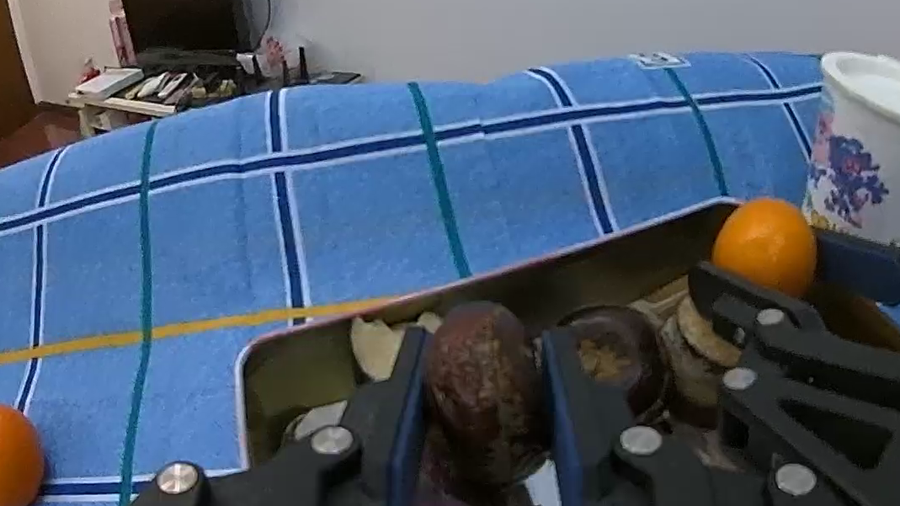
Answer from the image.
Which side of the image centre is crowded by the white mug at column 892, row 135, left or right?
Right
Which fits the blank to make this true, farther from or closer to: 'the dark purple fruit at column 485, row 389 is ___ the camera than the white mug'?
Closer to
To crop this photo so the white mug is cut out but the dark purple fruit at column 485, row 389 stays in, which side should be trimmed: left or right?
Right
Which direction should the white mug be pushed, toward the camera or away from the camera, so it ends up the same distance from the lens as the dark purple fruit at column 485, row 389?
Toward the camera
